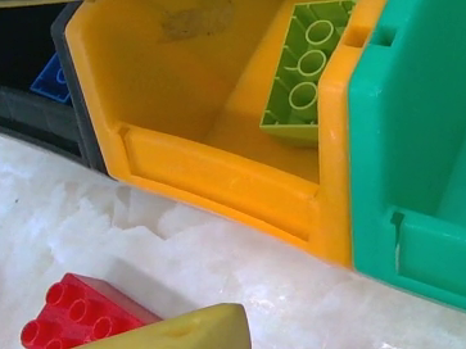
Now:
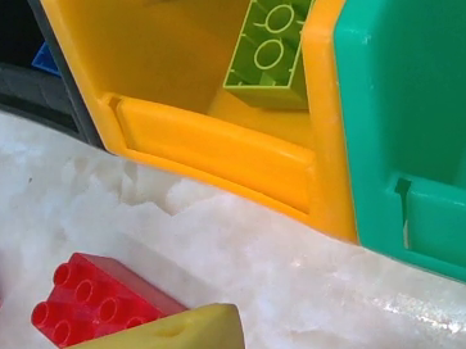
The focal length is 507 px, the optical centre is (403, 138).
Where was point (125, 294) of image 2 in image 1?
[118, 313]
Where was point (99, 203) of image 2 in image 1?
[89, 225]
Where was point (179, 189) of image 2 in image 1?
[172, 214]
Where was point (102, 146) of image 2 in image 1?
[104, 171]
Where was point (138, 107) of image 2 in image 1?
[145, 136]
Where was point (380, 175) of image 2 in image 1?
[379, 208]
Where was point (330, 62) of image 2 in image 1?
[343, 109]
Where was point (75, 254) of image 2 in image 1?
[67, 274]
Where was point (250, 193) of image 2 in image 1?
[252, 220]
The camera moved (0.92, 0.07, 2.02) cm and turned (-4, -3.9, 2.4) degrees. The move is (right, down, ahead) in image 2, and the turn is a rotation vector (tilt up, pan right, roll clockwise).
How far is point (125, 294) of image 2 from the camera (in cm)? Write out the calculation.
In image 1: (118, 313)
Lens distortion: small
Corrected for the turn = (118, 313) rotated by (4, 3.9, -2.4) degrees = (174, 279)
Parallax in x = 174 - 125 = 49 px
Pixels from centre = 174 - 403 = -229 px
Depth = (focal length · move right - pixels from centre · move ahead) / parallax = (507 · 0.92 - (-229) · 2.02) / 49 = (466.44 - (-462.58)) / 49 = 929.02 / 49 = 19.0 cm
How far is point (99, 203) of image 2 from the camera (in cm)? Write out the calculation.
In image 1: (89, 225)
Lens distortion: small
Corrected for the turn = (89, 225) rotated by (4, 3.9, -2.4) degrees = (141, 198)
Parallax in x = 141 - 99 = 42 px
Pixels from centre = 141 - 403 = -262 px
Depth = (focal length · move right - pixels from centre · move ahead) / parallax = (507 · 0.92 - (-262) · 2.02) / 42 = (466.44 - (-529.24)) / 42 = 995.68 / 42 = 23.7 cm
